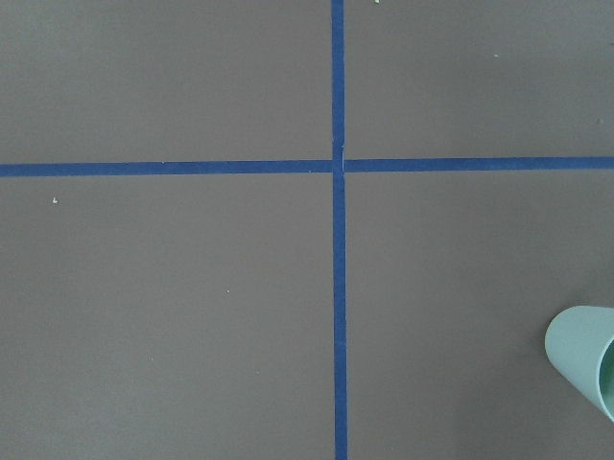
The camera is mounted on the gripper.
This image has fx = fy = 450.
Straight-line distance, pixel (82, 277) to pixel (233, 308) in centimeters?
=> 12 centimetres
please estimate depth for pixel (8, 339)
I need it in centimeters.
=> 35 centimetres
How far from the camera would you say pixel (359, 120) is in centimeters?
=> 35 centimetres
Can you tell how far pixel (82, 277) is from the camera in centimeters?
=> 35 centimetres
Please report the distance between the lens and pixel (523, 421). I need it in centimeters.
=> 36 centimetres
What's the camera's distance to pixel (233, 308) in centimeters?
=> 35 centimetres
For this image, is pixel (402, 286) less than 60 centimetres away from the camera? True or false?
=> True
